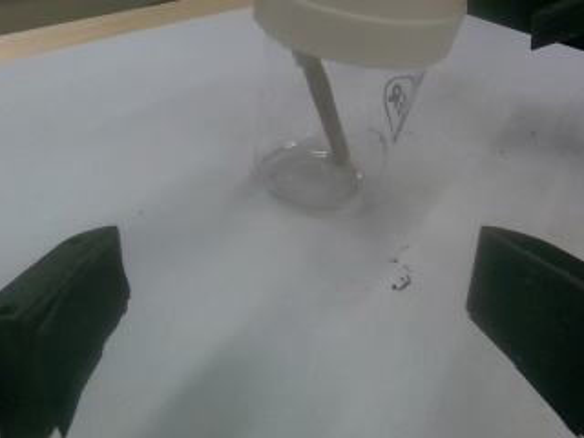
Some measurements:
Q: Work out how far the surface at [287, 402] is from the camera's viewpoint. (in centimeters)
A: The surface at [287, 402] sits about 14.1 cm away.
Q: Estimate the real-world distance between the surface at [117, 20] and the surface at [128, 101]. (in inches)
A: Just about 8.2 in.
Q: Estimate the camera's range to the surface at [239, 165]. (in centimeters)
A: About 22.9 cm from the camera.
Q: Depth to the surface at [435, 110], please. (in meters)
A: Its depth is about 0.312 m.
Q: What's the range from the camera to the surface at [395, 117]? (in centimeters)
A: 17.8 cm, roughly.
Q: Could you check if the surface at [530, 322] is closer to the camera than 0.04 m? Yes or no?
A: no
